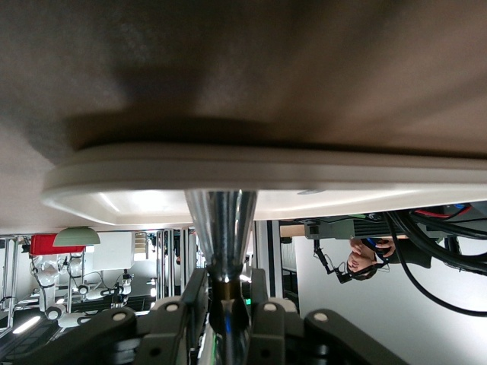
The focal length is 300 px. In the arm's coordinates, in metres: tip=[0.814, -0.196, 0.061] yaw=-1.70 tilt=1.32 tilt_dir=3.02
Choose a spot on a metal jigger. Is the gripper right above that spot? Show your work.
Metal jigger: at (222, 214)
Where the gripper would land: (221, 195)
Gap right in the picture ≈ 0.003 m
Gap up in the picture ≈ 0.042 m (measured parallel to the ground, though from here the point appears below the landing spot)
Picture right, in the arm's axes = (cos(yaw), sin(yaw)) = (cos(-1.70), sin(-1.70)) = (-0.129, -0.992)
Picture up, in the arm's axes = (-sin(yaw), cos(yaw)) = (0.992, -0.129)
Move = gap right × picture right + gap up × picture up = 0.003 × (-0.129, -0.992) + 0.042 × (0.992, -0.129) = (0.041, -0.008) m
New position = tip + move = (0.814, -0.196) + (0.041, -0.008) = (0.855, -0.204) m
Length of the move = √(0.041² + (-0.008)²) = 0.042 m
Lined up (within 0.02 m)? 0.042 ≥ 0.02, so no
